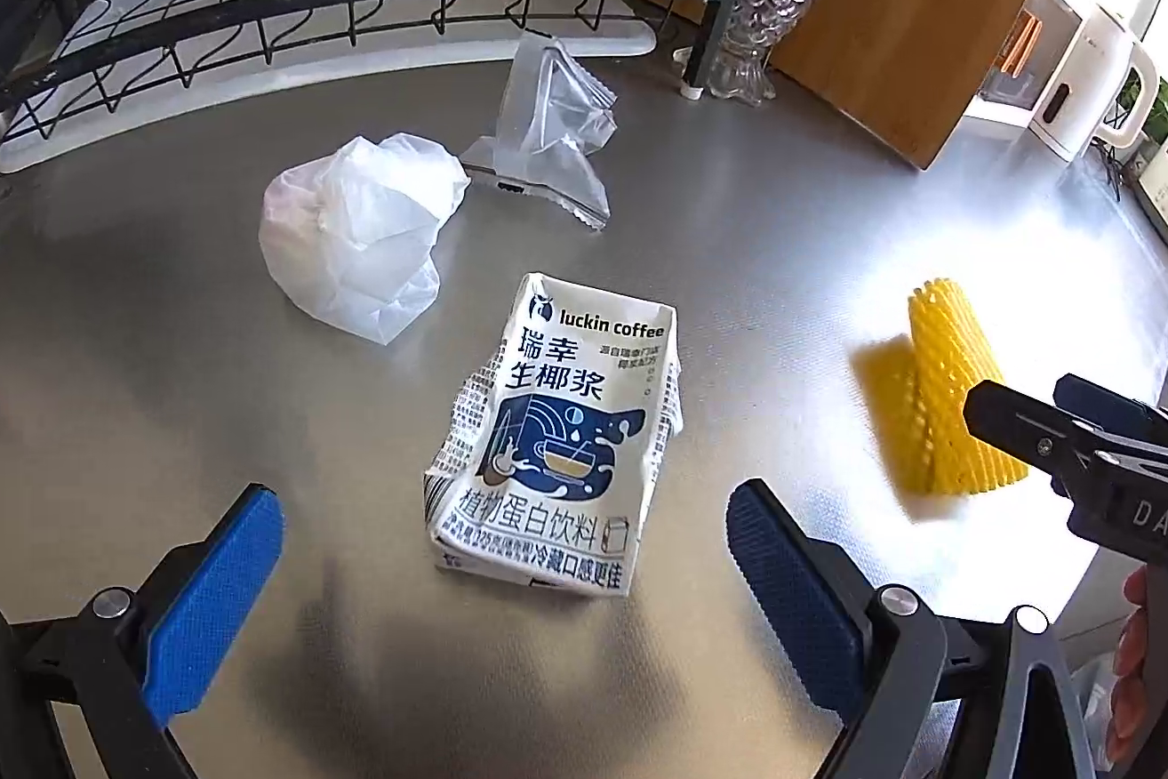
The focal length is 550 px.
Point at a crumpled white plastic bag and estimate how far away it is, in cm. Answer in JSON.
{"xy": [356, 233], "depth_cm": 15.0}
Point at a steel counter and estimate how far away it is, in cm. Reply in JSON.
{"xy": [151, 401], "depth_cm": 15.2}
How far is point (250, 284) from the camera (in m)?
0.181
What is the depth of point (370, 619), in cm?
12.6
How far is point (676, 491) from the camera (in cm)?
15.4
